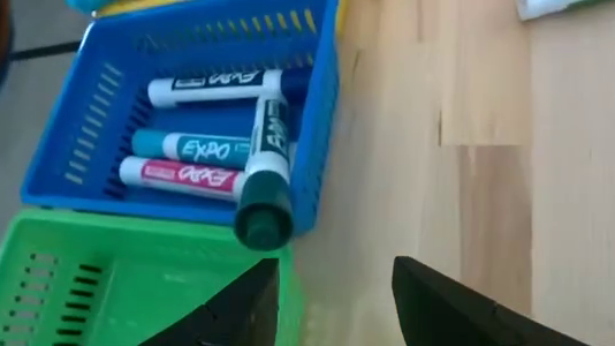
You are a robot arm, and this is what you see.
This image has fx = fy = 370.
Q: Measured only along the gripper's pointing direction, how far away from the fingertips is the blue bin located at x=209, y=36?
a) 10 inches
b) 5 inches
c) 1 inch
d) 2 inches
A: b
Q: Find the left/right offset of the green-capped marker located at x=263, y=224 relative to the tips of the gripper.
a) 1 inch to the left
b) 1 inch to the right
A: a
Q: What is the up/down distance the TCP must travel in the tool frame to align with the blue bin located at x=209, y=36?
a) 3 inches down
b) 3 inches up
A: b
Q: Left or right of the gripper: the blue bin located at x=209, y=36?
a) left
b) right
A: a
